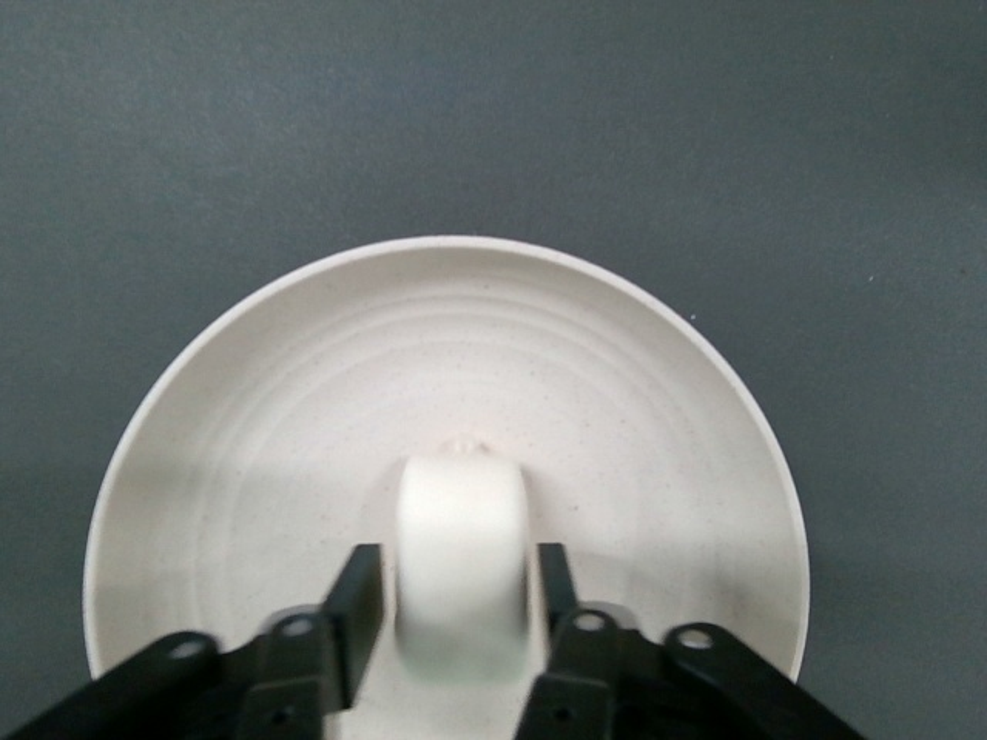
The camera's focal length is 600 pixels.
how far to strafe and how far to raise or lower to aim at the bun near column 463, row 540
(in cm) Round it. Right by 0 cm / up by 2 cm.
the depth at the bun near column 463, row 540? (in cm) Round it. 16 cm.
